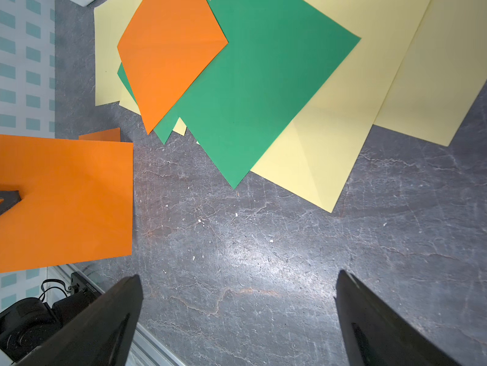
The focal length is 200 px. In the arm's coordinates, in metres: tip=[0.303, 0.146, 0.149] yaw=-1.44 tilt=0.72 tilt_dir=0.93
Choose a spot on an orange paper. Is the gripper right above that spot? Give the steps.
Orange paper: at (57, 202)
Spot straight below the gripper: (307, 231)
Error right in the picture ≈ -0.375 m
Error up in the picture ≈ 0.013 m
Picture right, in the arm's axes = (cos(yaw), sin(yaw)) = (cos(-1.44), sin(-1.44)) = (0.130, -0.991)
Picture up, in the arm's axes = (-sin(yaw), cos(yaw)) = (0.991, 0.130)
Move = error right * picture right + error up * picture up = -0.375 * (0.130, -0.991) + 0.013 * (0.991, 0.130) = (-0.036, 0.373) m
Target = tip + move = (0.303, 0.146) + (-0.036, 0.373) = (0.267, 0.519) m
Distance to move = sqrt((-0.036)^2 + 0.373^2) = 0.375 m
Lined up (within 0.02 m)? 0.375 >= 0.02, so no
